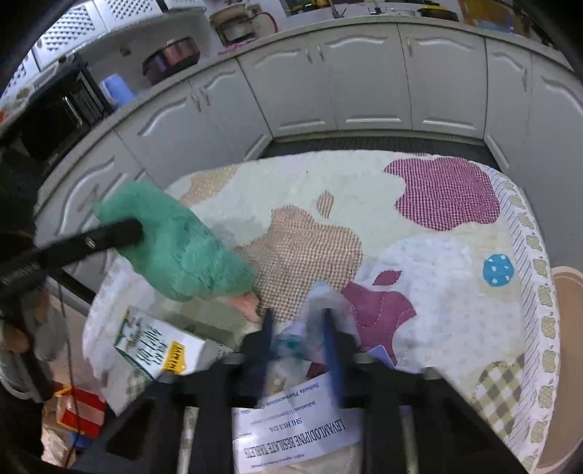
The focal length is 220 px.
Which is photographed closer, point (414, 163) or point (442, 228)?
point (442, 228)

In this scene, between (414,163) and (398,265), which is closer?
(398,265)

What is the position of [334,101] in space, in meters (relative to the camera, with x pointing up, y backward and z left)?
(0.904, -1.044, -0.236)

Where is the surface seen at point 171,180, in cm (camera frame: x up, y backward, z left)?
(32.0, -78.0, 49.6)

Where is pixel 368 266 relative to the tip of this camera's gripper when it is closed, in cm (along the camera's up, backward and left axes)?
(3.1, -3.2, -5.5)

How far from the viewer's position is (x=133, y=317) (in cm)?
16.2

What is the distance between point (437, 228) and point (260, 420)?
0.187 m

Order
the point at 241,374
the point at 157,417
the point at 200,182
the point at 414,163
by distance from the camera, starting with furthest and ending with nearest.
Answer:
the point at 200,182 > the point at 414,163 > the point at 241,374 > the point at 157,417

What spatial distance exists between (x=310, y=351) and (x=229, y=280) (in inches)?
2.65

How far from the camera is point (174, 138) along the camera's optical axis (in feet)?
2.439

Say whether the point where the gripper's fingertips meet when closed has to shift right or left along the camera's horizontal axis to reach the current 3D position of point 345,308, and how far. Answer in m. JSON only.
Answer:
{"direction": "right", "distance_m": 0.031}

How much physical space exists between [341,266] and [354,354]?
92 millimetres

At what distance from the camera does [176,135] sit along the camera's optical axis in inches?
29.42

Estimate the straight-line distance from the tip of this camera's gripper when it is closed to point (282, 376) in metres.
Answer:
0.042

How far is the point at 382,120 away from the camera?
3.426ft

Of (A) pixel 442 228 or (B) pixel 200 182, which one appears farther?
(B) pixel 200 182

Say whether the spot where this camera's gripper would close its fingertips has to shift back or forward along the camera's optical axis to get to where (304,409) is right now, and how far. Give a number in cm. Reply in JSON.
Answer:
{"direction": "back", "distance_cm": 3.0}

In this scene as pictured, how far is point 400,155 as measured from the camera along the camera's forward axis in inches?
8.76

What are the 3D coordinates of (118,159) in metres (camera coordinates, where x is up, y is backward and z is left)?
(0.345, -0.545, 0.603)

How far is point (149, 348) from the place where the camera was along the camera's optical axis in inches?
5.27

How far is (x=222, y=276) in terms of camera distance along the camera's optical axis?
134mm

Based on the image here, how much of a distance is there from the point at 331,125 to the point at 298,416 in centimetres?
144.0

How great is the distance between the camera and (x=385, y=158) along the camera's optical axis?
0.227 meters

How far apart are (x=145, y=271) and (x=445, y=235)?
232mm

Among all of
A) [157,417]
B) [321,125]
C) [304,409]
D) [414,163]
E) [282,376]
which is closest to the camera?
[157,417]

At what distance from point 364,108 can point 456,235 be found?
4.070 feet

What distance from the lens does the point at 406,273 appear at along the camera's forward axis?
0.148 meters
